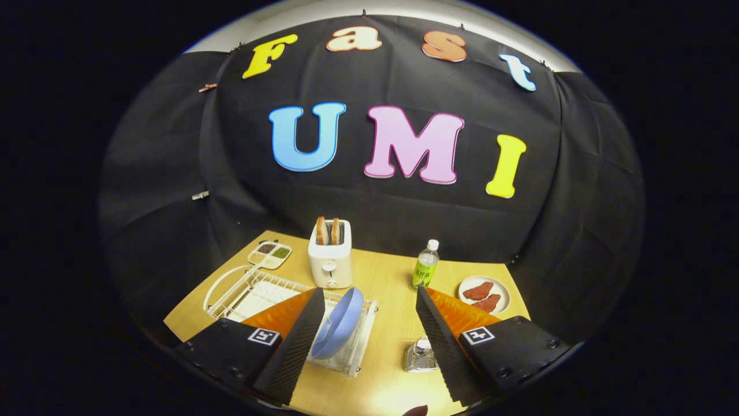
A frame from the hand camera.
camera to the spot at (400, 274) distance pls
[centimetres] Around 62.2 centimetres.
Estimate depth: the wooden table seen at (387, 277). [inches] Looks like 23.8 inches.
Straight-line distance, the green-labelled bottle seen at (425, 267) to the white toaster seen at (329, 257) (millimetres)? Best guess: 260 millimetres.
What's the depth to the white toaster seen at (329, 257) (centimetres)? The depth is 47.2 centimetres.
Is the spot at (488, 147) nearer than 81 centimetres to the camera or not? yes
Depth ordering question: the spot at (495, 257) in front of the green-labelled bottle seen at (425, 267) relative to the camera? no
